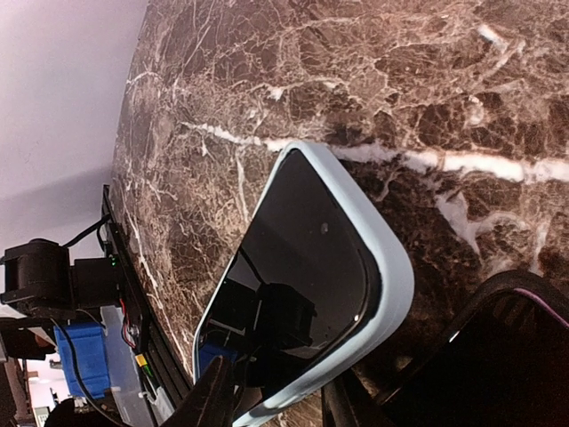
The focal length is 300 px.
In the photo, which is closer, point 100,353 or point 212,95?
point 212,95

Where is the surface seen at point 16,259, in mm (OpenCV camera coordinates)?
(-285, 49, 247)

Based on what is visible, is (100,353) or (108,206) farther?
(100,353)

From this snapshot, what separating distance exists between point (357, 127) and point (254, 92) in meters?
0.068

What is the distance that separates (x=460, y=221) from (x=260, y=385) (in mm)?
78

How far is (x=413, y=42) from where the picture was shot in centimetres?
8.2

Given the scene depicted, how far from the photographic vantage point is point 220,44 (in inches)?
6.92

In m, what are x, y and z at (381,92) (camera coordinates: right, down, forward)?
(0.036, -0.041, 0.094)

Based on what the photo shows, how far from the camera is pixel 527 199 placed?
60 mm

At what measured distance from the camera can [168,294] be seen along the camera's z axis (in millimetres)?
239

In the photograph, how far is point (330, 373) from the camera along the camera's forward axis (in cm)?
6.8

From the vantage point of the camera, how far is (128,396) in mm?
441

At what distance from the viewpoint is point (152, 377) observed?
0.297m

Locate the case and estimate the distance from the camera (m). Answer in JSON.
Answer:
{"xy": [302, 285], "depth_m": 0.079}

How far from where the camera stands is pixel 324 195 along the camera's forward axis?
3.01 inches

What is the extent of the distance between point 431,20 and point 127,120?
0.385 meters

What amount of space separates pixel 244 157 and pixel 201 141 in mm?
52

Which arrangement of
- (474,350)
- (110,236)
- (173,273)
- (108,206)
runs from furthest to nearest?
1. (108,206)
2. (110,236)
3. (173,273)
4. (474,350)
